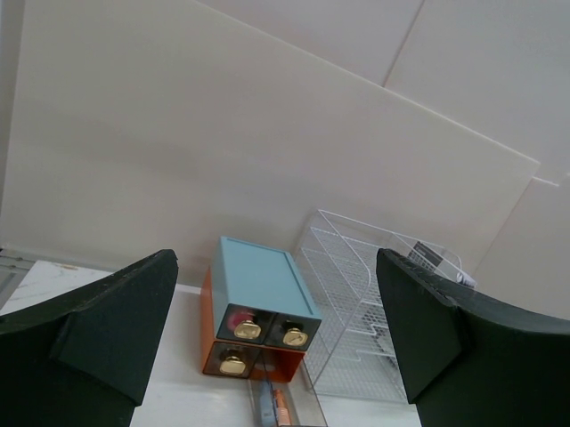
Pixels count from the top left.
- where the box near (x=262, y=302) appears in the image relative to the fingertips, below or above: Below
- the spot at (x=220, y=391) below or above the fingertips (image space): Below
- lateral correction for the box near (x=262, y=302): Left
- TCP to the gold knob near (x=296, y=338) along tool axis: 4.7 inches
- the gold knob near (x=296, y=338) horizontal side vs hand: Right
